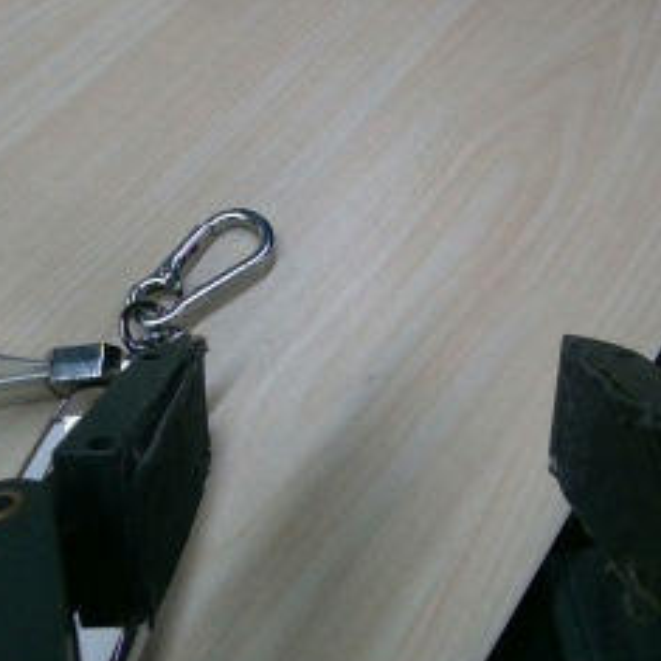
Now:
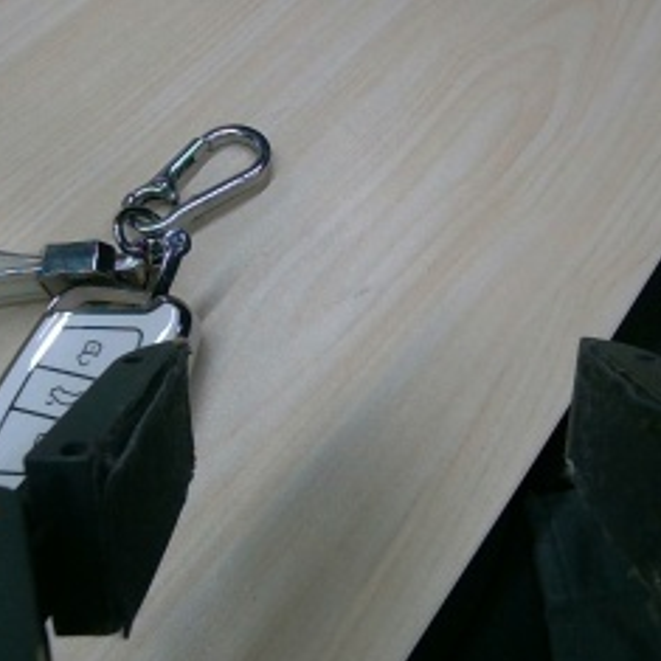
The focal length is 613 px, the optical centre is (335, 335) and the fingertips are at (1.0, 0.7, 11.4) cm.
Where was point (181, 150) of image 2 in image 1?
[184, 237]
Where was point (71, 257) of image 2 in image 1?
[77, 361]
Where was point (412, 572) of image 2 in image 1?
out of view
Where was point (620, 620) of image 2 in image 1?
out of view
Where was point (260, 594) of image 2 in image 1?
out of view
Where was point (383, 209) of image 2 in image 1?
[388, 292]
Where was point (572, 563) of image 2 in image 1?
[592, 624]
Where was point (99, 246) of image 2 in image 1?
[105, 348]
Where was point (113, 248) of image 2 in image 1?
[119, 349]
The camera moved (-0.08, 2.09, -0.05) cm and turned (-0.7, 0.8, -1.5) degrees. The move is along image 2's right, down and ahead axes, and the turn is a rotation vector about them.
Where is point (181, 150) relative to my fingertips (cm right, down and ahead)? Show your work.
Same point in image 1: (184, 237)
Lens distortion: small
With the camera's turn undone = (184, 237) rotated by (0.7, -0.8, 1.5) degrees = (177, 225)
Disparity in y = 225 - 150 = 75 px
Pixels from centre = 225 - 335 = -110 px
Depth = (focal length * move down - pixels from centre * move ahead) / disparity = (613 * 2.09 - (-110) * (-0.05)) / 75 = (1281.17 - 5.5) / 75 = 1275.67 / 75 = 17.0 cm
Right of the camera = (x - centre x) * depth / focal length = (181 - 335) * 17.0 / 613 = -4.3 cm
Down from the camera = (y - centre y) * depth / focal length = (150 - 335) * 17.0 / 613 = -5.1 cm
Offset = (right, down, depth) - fingertips = (-4.3, -5.1, 17.0) - (1.0, 0.7, 11.4) = (-5.3, -5.8, 5.6) cm
Is that point where the fingertips would close? no
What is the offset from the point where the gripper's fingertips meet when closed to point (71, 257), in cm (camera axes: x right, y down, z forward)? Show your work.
Same point in image 1: (77, 361)
Lens distortion: small
With the camera's turn undone = (77, 361) rotated by (0.7, -0.8, 1.5) degrees = (66, 347)
Disparity in y = 347 - 257 = 90 px
Pixels from centre = 347 - 335 = 12 px
Depth = (focal length * move down - pixels from centre * move ahead) / disparity = (613 * 2.09 - 12 * (-0.05)) / 90 = (1281.17 - (-0.6)) / 90 = 1281.77 / 90 = 14.2 cm
Right of the camera = (x - centre x) * depth / focal length = (71 - 335) * 14.2 / 613 = -6.1 cm
Down from the camera = (y - centre y) * depth / focal length = (257 - 335) * 14.2 / 613 = -1.8 cm
Offset = (right, down, depth) - fingertips = (-6.1, -1.8, 14.2) - (1.0, 0.7, 11.4) = (-7.1, -2.5, 2.8) cm
Is that point where the fingertips would close? no
